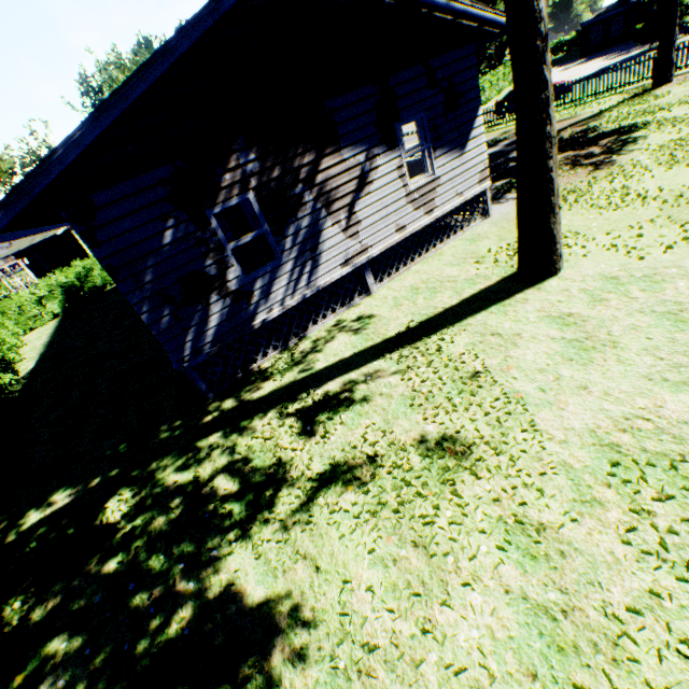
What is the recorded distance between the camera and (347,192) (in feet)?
26.8

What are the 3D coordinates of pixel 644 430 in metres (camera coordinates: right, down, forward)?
(3.55, 1.01, 4.08)

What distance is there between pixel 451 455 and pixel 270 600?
9.19 feet

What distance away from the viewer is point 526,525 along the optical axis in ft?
12.1

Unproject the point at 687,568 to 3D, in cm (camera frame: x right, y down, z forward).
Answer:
(296, 194, 298)

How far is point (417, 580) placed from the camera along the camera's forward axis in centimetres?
363

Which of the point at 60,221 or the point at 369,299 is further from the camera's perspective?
the point at 60,221

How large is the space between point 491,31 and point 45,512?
15.1 meters

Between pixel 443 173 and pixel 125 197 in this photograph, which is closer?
pixel 125 197

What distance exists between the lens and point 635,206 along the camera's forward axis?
8.45 m

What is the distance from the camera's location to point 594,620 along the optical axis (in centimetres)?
295

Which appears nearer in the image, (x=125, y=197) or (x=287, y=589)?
(x=287, y=589)

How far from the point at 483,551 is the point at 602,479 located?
5.09ft

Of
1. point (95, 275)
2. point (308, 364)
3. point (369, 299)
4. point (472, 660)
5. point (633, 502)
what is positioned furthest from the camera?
point (95, 275)

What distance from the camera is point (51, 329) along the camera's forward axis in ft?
66.8

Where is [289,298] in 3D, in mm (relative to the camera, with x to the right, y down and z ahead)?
(-1320, -1089, 8203)

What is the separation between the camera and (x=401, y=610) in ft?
11.4

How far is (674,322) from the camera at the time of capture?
17.1 ft

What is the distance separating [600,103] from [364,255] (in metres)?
19.8

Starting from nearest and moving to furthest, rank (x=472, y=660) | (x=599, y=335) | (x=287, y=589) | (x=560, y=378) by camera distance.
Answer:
1. (x=472, y=660)
2. (x=287, y=589)
3. (x=560, y=378)
4. (x=599, y=335)

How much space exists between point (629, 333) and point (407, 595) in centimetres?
499

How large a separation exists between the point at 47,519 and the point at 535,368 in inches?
360

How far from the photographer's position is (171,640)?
400cm
